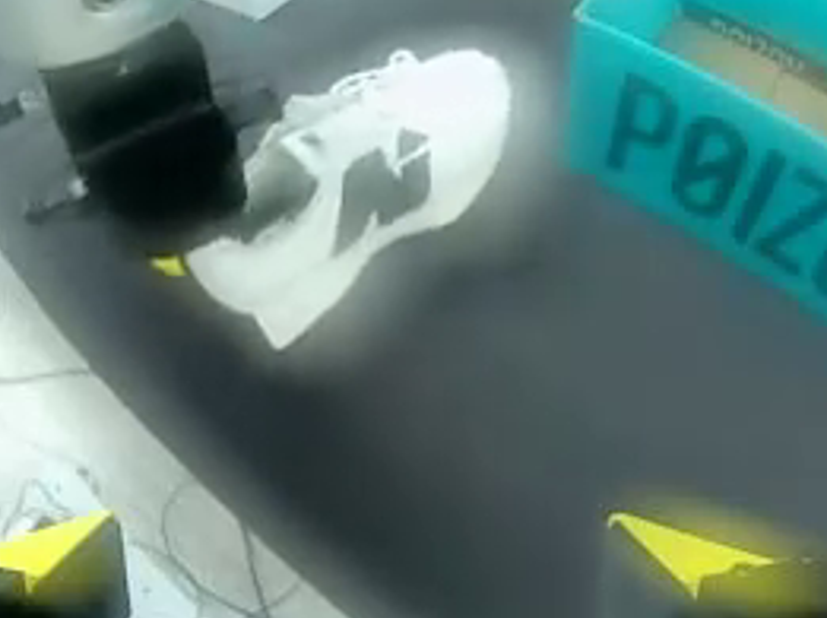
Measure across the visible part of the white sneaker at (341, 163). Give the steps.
True size: about 12.1 cm
Endpoints: (292, 99), (398, 238)
Apparent size = sqrt((398 - 292)^2 + (238 - 99)^2) = 175 px
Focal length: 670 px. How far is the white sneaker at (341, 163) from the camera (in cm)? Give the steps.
Depth = focal length * true size / apparent size = 670 * 12.1 / 175 = 46.3 cm
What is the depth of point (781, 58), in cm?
59.7
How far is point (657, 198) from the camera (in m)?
0.513
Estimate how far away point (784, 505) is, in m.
0.391
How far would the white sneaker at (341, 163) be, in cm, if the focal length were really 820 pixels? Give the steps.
Depth = focal length * true size / apparent size = 820 * 12.1 / 175 = 56.7 cm
